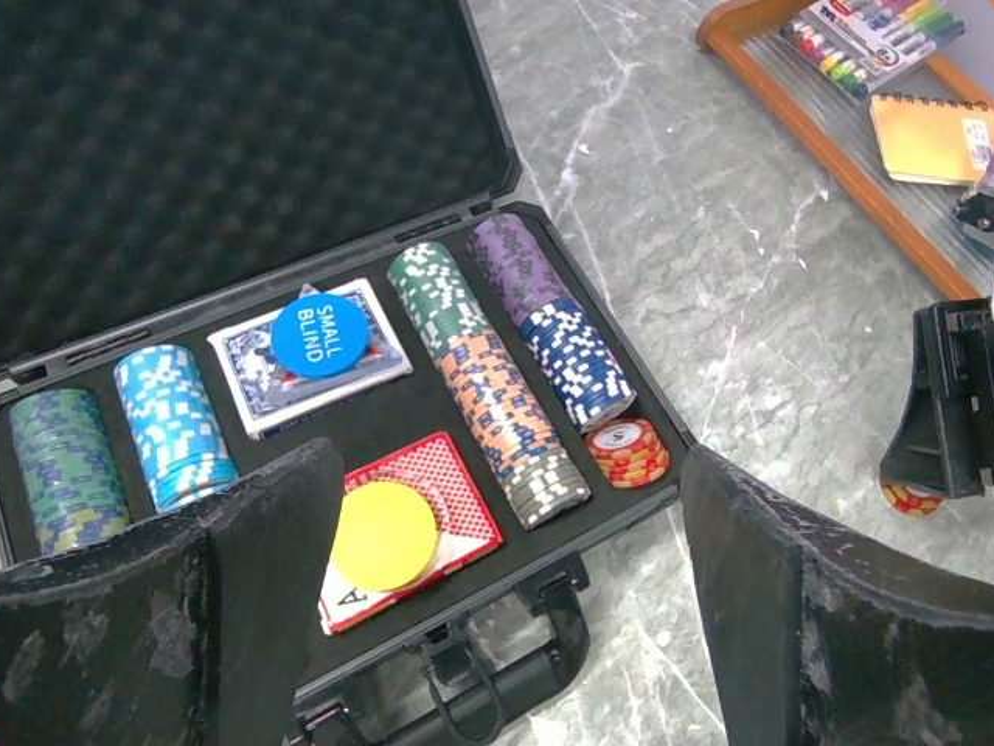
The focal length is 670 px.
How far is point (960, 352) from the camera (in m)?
0.337
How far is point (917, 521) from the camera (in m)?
0.418
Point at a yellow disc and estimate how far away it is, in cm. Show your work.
Pixel: (382, 536)
Edge pixels: (375, 590), (399, 484)
Size in the image = sqrt((399 - 375)**2 + (590 - 484)**2) = 109 px
Real size ~ 4.9 cm
Distance from the camera = focal length * real size / size in the image = 670 * 4.9 / 109 = 30.1 cm
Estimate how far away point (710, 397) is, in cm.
44.1
